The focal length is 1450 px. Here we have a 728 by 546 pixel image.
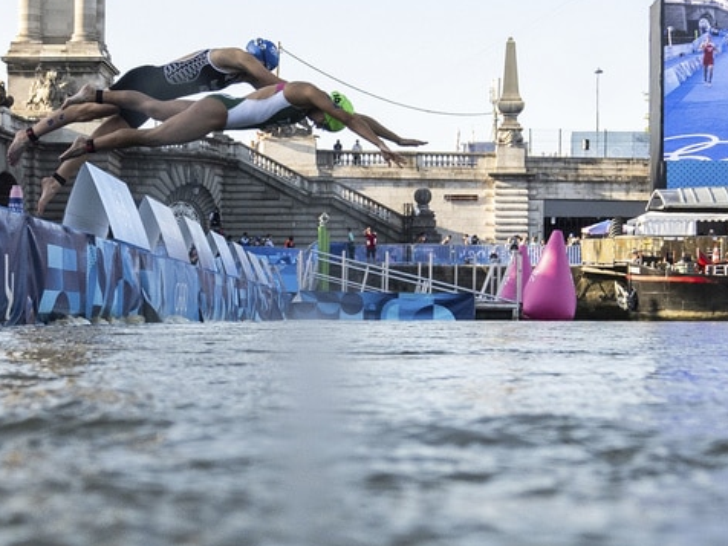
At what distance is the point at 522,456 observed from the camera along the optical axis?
70.3 inches

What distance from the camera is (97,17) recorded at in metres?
50.8

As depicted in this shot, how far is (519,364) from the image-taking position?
4.35m

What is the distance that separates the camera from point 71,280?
12.6 m

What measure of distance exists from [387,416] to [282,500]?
39.0 inches

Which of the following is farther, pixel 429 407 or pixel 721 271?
pixel 721 271

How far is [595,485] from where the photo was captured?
151 cm

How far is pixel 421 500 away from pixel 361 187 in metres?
59.7

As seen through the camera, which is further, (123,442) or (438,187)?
(438,187)

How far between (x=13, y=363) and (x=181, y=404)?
4.85 ft

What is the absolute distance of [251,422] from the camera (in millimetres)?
2223

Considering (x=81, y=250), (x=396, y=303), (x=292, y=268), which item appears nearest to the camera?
(x=81, y=250)

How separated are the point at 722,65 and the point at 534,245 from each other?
40.0ft

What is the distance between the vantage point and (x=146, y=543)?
112 centimetres

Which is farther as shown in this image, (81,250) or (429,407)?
(81,250)

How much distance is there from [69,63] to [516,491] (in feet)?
165

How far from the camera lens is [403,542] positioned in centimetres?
111

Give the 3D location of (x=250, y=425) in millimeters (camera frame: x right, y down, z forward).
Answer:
(-170, 227, 2170)

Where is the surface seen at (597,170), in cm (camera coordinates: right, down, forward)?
(993, -442, 6329)

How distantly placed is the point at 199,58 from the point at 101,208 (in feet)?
9.48

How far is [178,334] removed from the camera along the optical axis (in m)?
7.48

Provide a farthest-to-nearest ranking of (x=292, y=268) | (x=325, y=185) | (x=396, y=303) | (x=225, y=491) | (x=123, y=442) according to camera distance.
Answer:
(x=325, y=185), (x=292, y=268), (x=396, y=303), (x=123, y=442), (x=225, y=491)

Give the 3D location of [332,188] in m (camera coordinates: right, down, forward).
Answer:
(-1.22, -3.27, 56.55)
